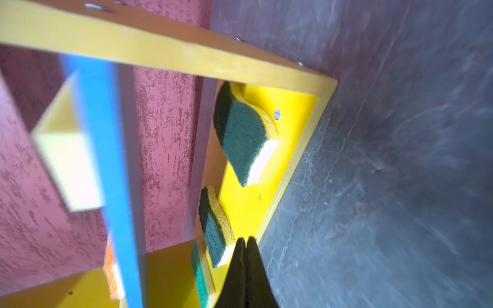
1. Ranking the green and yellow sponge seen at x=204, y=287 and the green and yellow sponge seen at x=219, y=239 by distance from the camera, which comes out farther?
green and yellow sponge seen at x=204, y=287
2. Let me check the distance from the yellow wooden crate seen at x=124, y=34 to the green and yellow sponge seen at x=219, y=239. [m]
0.247
